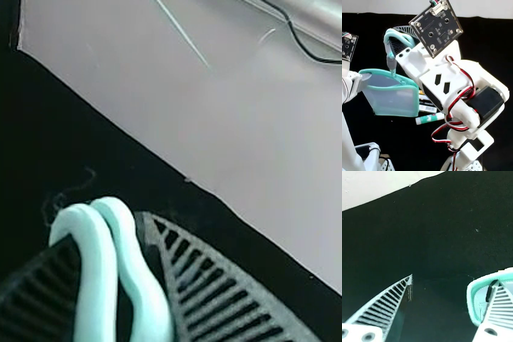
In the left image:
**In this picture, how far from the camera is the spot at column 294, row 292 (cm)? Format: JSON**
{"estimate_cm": 58}

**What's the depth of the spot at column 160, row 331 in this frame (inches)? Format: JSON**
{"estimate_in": 4}

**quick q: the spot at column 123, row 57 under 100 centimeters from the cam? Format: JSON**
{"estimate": true}

